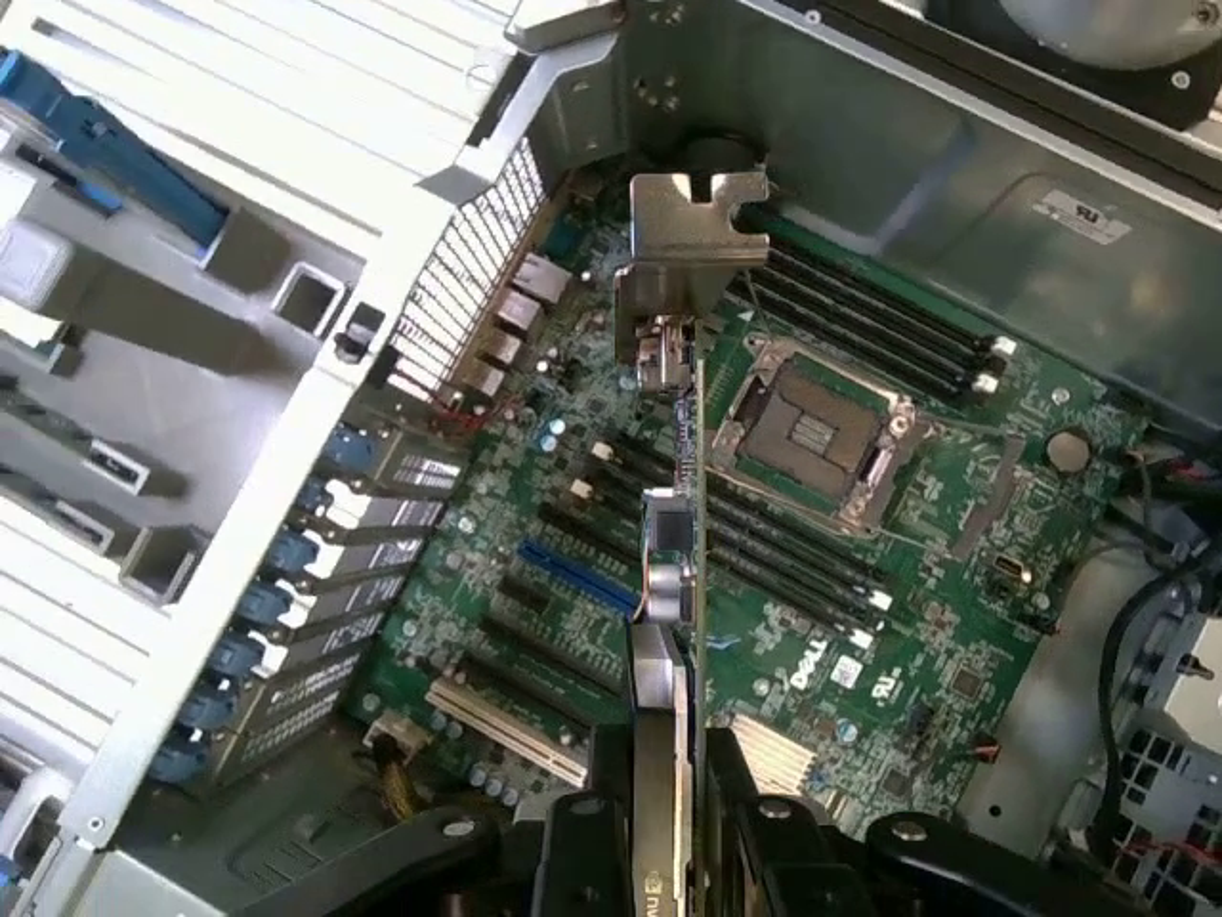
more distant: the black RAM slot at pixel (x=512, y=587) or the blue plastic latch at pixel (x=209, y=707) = The black RAM slot
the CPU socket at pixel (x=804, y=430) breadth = 8.5 centimeters
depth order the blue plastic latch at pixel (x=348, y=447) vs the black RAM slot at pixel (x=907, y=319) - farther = The black RAM slot
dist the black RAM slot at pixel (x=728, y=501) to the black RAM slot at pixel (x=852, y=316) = 11.1 centimeters
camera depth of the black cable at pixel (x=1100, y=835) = 32.9 centimeters
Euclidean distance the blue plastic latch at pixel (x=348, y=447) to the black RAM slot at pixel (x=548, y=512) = 13.1 centimeters
